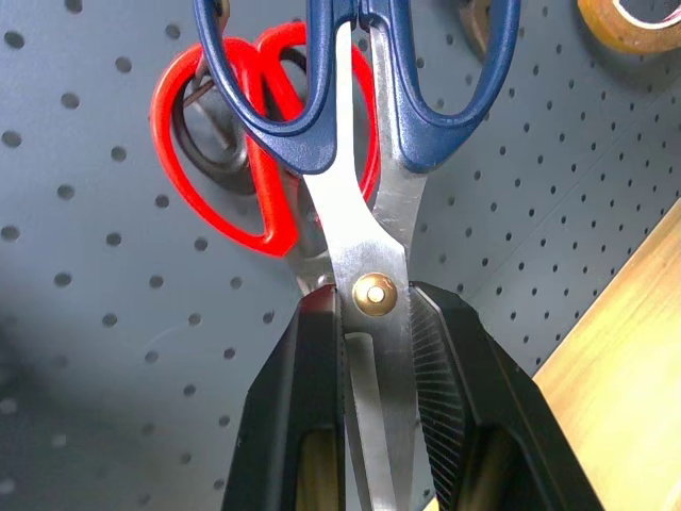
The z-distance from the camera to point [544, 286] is twenty-nine centimetres.
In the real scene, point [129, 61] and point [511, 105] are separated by twenty centimetres, point to point.
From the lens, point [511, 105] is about twenty-five centimetres away.
